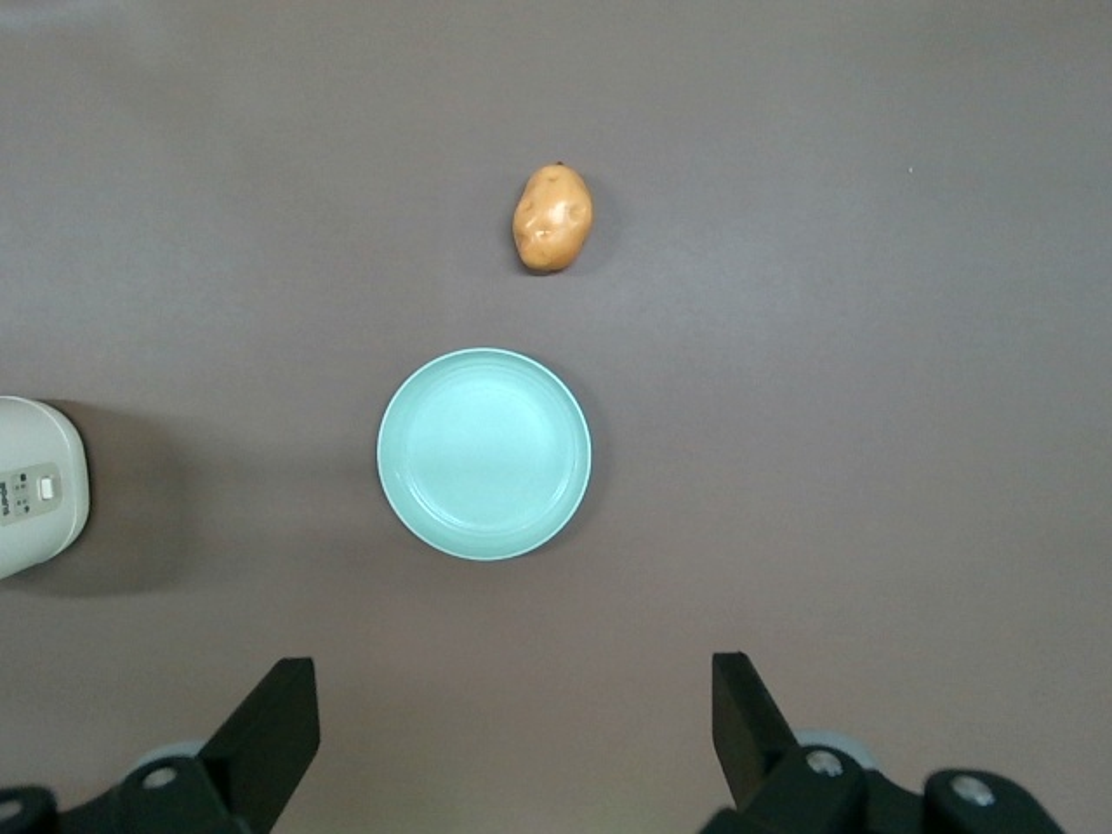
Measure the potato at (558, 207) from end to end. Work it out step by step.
True span ≈ 9.2 cm
Edges: (528, 268), (576, 172)
Span in pixels = √((576 − 528)² + (268 − 172)²) = 107 px
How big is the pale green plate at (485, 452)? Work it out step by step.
True span ≈ 19.8 cm
Edges: (377, 454), (591, 454)
Span in pixels = 591 − 377 = 214 px
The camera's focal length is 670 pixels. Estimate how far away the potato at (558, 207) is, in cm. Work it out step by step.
Depth = focal length × true span / span in pixels = 670 × 9.2 / 107 = 57.6 cm
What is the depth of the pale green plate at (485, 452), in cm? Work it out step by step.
Depth = focal length × true span / span in pixels = 670 × 19.8 / 214 = 62.0 cm
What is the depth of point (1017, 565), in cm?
65.2
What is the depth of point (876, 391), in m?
0.637
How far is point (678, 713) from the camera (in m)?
0.667
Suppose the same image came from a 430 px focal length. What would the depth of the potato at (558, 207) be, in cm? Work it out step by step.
Depth = focal length × true span / span in pixels = 430 × 9.2 / 107 = 37.0 cm
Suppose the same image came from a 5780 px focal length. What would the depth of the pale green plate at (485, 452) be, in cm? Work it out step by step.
Depth = focal length × true span / span in pixels = 5780 × 19.8 / 214 = 534.8 cm
